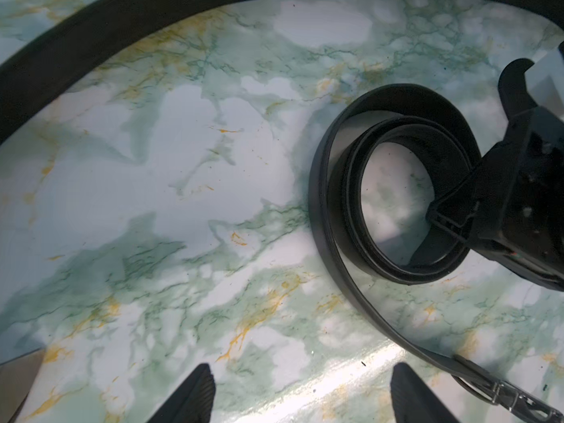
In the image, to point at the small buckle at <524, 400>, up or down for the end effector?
down
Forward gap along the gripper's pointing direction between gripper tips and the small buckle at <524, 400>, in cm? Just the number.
6.5
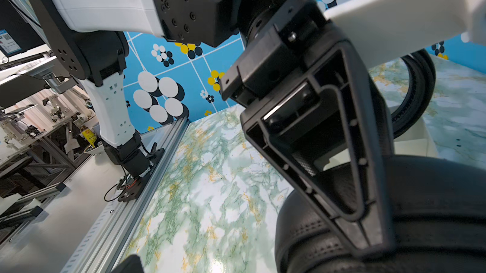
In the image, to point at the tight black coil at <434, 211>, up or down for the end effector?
up
